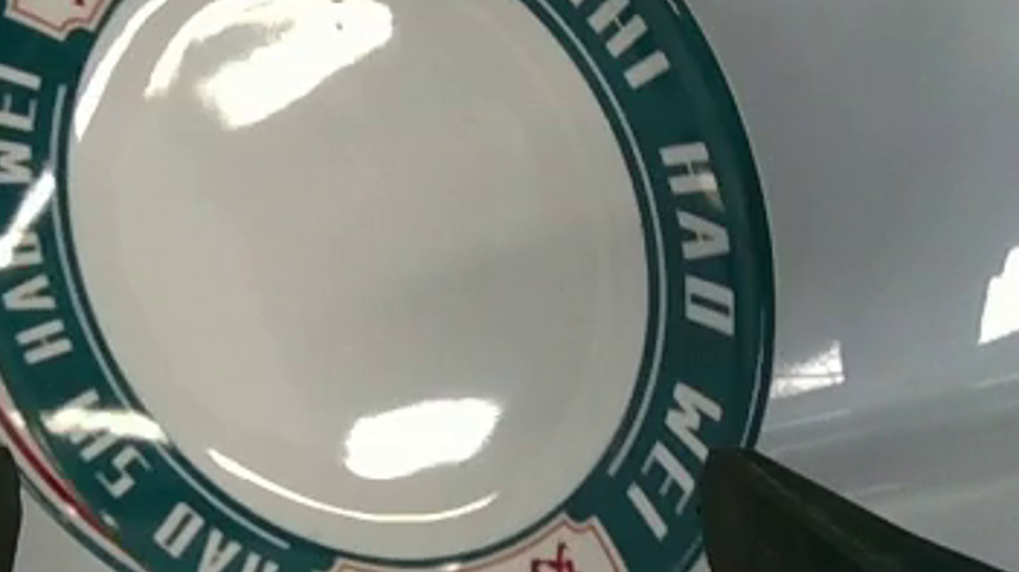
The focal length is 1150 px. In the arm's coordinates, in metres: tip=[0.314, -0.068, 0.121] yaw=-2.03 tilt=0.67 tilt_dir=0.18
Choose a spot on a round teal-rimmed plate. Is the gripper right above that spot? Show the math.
Round teal-rimmed plate: pixel (341, 222)
Spot straight below the gripper: (556, 280)
Gap right in the picture ≈ -0.052 m
Gap up in the picture ≈ 0.006 m
Picture right, in the arm's axes = (cos(yaw), sin(yaw)) = (cos(-2.03), sin(-2.03)) = (-0.443, -0.896)
Picture up, in the arm's axes = (-sin(yaw), cos(yaw)) = (0.896, -0.443)
Move = gap right × picture right + gap up × picture up = -0.052 × (-0.443, -0.896) + 0.006 × (0.896, -0.443) = (0.028, 0.044) m
Goal = tip + move = (0.314, -0.068) + (0.028, 0.044) = (0.342, -0.024) m
Length of the move = √(0.028² + 0.044²) = 0.052 m
Lined up (within 0.02 m)? 0.052 ≥ 0.02, so no
